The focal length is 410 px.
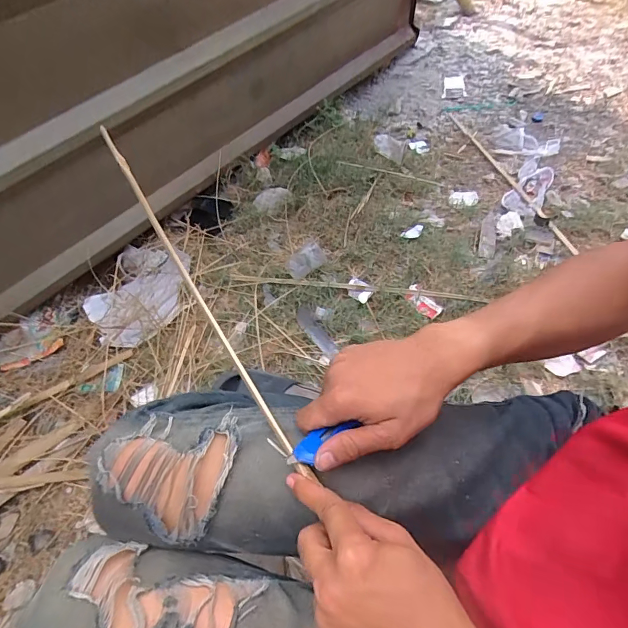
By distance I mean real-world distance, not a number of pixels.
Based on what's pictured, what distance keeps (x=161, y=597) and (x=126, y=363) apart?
0.66 metres

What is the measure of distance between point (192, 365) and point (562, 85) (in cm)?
143.9

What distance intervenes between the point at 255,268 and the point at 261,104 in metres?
0.60

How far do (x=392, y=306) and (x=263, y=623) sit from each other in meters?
0.69

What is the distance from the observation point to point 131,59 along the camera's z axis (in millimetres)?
1124

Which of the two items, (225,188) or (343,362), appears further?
(225,188)

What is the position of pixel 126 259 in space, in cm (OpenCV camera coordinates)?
(-47.1, -13.7, 103.0)

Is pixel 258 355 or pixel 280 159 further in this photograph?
pixel 280 159

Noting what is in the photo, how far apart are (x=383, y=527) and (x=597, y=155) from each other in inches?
50.03

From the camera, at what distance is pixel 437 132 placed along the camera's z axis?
1252 mm

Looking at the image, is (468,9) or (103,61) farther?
(468,9)

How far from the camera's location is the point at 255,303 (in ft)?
3.05

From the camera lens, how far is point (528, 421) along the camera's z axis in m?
0.40

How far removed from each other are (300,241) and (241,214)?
195mm

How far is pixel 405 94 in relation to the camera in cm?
138.6

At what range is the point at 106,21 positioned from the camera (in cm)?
100.7

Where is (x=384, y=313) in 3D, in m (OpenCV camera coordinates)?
(0.155, -0.002, 0.901)

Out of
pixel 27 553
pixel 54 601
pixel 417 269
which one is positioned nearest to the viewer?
pixel 54 601

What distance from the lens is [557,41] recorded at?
1.47 meters

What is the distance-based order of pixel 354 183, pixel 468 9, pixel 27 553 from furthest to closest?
pixel 468 9 → pixel 354 183 → pixel 27 553

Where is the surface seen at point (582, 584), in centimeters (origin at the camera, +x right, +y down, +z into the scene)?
(19.0, 19.2, 29.1)

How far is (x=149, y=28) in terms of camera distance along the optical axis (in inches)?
40.57

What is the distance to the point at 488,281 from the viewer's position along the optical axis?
91.9cm
